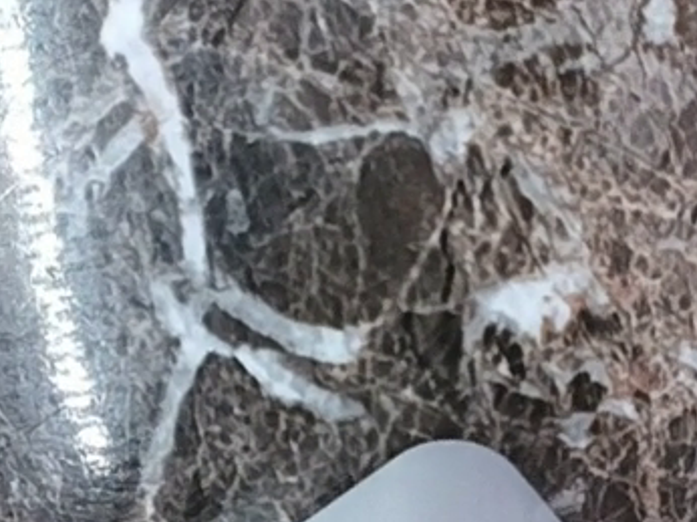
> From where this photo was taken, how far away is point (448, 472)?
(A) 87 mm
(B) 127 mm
A
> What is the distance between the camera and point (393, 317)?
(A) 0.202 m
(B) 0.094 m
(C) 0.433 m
B
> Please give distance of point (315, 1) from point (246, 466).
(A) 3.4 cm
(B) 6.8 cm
B
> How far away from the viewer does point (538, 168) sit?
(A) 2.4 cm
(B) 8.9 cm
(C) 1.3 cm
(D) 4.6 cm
B
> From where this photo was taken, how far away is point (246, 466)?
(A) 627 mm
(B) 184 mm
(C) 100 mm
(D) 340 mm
C
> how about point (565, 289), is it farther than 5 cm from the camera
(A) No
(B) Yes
B
